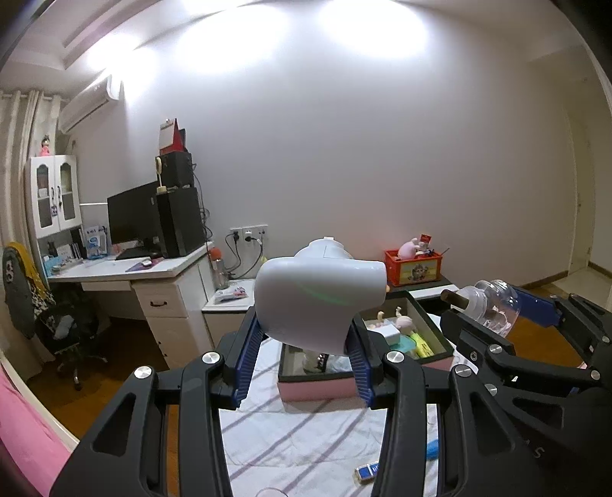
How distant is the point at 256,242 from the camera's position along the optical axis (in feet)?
4.750

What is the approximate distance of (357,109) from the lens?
48.22 inches

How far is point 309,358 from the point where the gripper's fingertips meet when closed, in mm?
262

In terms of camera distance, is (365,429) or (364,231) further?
(364,231)

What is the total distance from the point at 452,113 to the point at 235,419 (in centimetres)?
190.6

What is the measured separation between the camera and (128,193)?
4.065 ft

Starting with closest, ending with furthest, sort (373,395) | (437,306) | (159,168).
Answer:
1. (373,395)
2. (159,168)
3. (437,306)

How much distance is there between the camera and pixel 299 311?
0.302 ft

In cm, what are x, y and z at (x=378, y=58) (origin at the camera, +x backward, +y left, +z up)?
(-110.4, -52.2, 128.0)

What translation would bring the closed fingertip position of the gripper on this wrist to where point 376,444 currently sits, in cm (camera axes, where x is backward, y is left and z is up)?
(-8.2, -9.8, -21.0)

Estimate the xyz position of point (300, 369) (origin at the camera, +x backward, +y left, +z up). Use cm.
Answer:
(-37.6, -0.1, -20.6)

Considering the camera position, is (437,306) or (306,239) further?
(306,239)

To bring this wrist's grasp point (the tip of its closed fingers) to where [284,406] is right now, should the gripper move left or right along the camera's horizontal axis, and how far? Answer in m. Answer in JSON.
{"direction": "left", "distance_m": 0.023}

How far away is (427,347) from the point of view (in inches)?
14.01

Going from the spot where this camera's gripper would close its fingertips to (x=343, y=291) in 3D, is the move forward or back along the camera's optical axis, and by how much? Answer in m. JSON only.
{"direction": "back", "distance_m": 0.043}

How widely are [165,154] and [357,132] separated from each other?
3.678ft

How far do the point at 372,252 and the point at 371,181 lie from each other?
44.9 cm

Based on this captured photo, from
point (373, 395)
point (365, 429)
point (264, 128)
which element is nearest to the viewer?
point (373, 395)

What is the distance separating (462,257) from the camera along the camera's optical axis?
144.7 centimetres

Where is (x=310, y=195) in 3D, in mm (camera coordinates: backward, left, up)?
(-1379, -63, 335)

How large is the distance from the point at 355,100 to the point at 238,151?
794 mm

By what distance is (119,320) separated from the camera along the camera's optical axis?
177.8 cm

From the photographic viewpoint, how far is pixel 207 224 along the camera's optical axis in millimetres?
1445

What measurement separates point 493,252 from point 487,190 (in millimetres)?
506

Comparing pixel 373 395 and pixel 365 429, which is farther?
pixel 365 429

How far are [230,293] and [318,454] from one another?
3.683ft

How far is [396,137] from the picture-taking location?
1261mm
